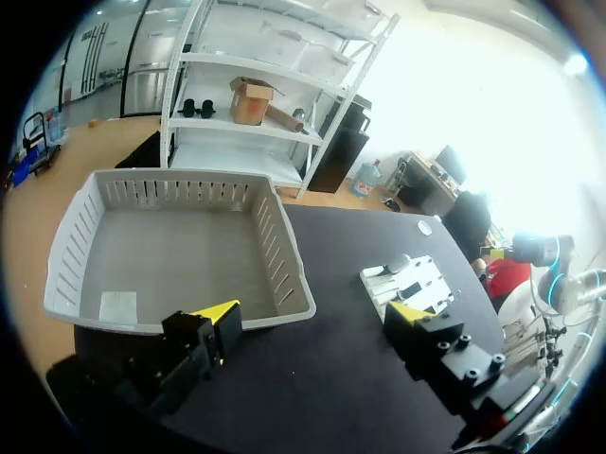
1. What's the distance from my viewpoint to the spot at (313, 105)? (Unit: centimeters) A rough figure will do.
151 cm or so.
2. More than 37 cm between the camera and the grey slatted box at (285, 250)?
No
3. Camera-to-spot at (232, 207) range? (Unit: centimeters) A rough figure will do.
It's 35 cm away.
4. distance camera the spot at (288, 180)
(Unit: centimeters) A rough figure will do.
162 cm.
